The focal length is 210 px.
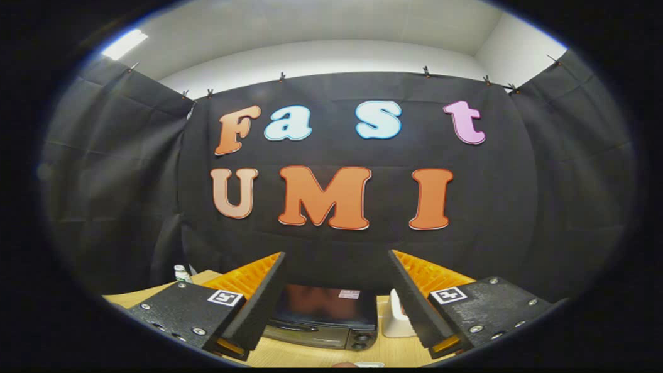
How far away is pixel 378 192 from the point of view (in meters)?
0.824

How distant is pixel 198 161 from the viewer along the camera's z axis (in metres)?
1.037

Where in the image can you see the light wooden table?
[288,355]

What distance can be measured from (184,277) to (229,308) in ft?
2.380

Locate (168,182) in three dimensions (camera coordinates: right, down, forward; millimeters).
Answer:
(-1037, -27, 1006)

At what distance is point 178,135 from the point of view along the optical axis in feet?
3.485

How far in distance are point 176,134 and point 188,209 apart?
0.581m

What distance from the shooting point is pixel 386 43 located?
5.053 ft

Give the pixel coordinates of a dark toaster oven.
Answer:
(323, 319)

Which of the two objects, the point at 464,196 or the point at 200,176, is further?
the point at 200,176

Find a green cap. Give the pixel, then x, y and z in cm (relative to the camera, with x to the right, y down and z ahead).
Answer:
[181, 273], at (-53.4, 35.7, 51.9)

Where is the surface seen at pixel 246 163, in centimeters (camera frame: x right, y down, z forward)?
(-42.2, -13.1, 95.7)

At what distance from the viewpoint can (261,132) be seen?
95.3 cm

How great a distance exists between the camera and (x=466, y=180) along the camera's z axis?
29.57 inches

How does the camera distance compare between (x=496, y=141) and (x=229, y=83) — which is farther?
(x=229, y=83)

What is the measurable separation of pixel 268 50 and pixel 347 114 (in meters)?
1.702

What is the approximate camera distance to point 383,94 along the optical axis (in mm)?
853

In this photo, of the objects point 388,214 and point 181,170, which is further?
point 181,170

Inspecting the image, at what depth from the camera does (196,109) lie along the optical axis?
1093 millimetres

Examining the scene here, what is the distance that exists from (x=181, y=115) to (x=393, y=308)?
1.653 metres
